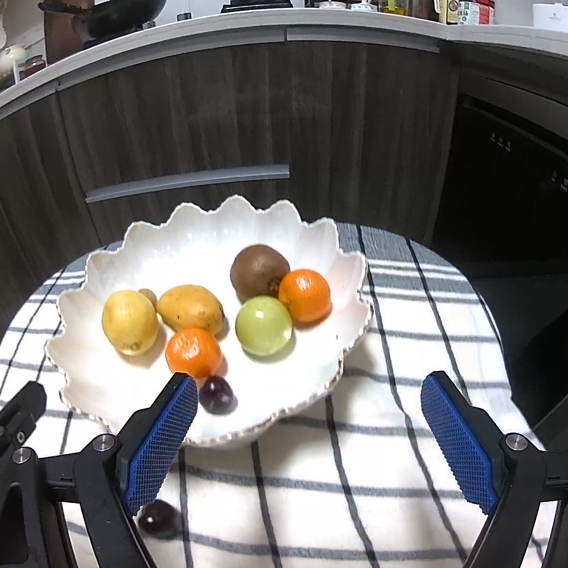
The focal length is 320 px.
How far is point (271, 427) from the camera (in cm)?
23.2
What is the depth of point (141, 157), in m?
0.705
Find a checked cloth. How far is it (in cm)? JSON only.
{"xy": [346, 506], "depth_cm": 18.1}
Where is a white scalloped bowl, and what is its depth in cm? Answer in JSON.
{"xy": [194, 248], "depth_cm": 36.0}
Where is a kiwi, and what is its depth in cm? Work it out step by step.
Position in the image: (258, 269)
Opposite edges: (243, 300), (271, 248)
Span in the image = √((271 - 243)² + (300 - 248)²) = 59 px
Actual span ≈ 5.5 cm
Distance = focal length · actual span / span in the image = 320 · 5.5 / 59 = 29.8 cm
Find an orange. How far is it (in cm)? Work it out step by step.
Position in the image: (305, 291)
Opposite edges: (289, 272), (323, 317)
Span in the image = √((323 - 289)² + (317 - 272)²) = 56 px
Actual span ≈ 4.8 cm
Distance = focal length · actual span / span in the image = 320 · 4.8 / 56 = 27.4 cm
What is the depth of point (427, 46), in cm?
57.3
